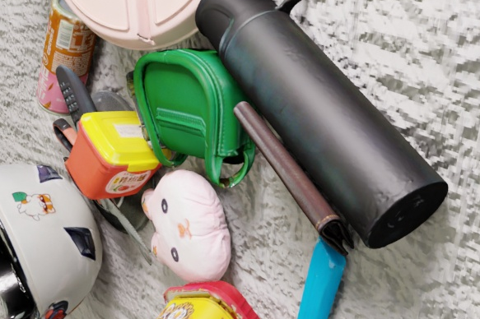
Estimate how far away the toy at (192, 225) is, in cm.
78.7
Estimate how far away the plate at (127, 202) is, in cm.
91.6
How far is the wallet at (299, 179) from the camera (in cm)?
59.7
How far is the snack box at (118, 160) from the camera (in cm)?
81.0
